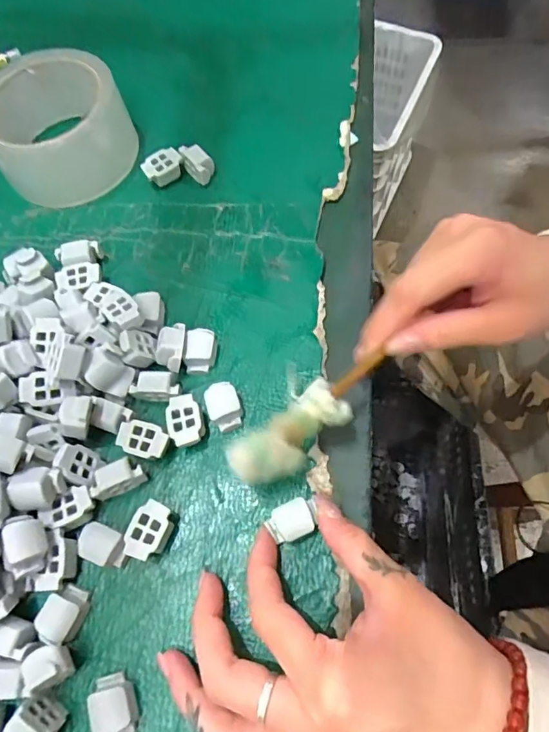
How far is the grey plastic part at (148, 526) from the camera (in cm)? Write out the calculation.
Endpoints: (162, 504), (135, 559)
True span ≈ 3.1 cm
Apparent span = √((162 − 135)² + (559 − 504)²) = 61 px
Focal length ≈ 490 px
Distance from the camera = focal length × true span / apparent span = 490 × 3.1 / 61 = 24.9 cm
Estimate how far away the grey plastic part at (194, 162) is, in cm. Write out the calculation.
Endpoints: (179, 147), (211, 179)
True span ≈ 3.1 cm
Apparent span = √((211 − 179)² + (179 − 147)²) = 45 px
Distance from the camera = focal length × true span / apparent span = 490 × 3.1 / 45 = 33.8 cm
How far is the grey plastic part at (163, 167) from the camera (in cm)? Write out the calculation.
Endpoints: (146, 177), (181, 155)
True span ≈ 2.8 cm
Apparent span = √((181 − 146)² + (177 − 155)²) = 41 px
Distance from the camera = focal length × true span / apparent span = 490 × 2.8 / 41 = 33.5 cm
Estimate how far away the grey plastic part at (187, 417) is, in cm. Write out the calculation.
Endpoints: (185, 394), (185, 447)
True span ≈ 2.9 cm
Apparent span = 447 − 394 = 53 px
Distance from the camera = focal length × true span / apparent span = 490 × 2.9 / 53 = 26.8 cm
